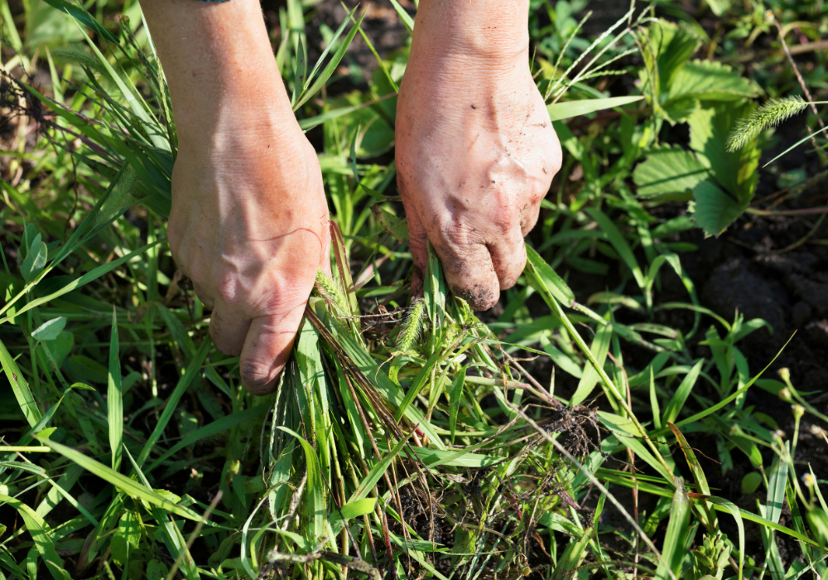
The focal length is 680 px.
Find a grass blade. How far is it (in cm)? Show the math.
Position in the image: (117, 480)
Endpoints: (36, 437), (199, 519)
Size in pixels = sqrt((199 - 36)^2 + (519 - 437)^2) = 182 px
True size: about 8.8 cm
Distance = focal length * true size / size in pixels = 680 * 8.8 / 182 = 32.9 cm
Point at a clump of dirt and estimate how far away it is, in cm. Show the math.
Position in the image: (575, 428)
Endpoints: (552, 415), (599, 443)
Size in pixels = sqrt((599 - 552)^2 + (443 - 415)^2) = 55 px
True size: about 2.9 cm
Distance = focal length * true size / size in pixels = 680 * 2.9 / 55 = 35.9 cm
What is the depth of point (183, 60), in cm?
31.7
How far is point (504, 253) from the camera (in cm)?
39.0
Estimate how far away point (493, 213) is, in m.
0.371
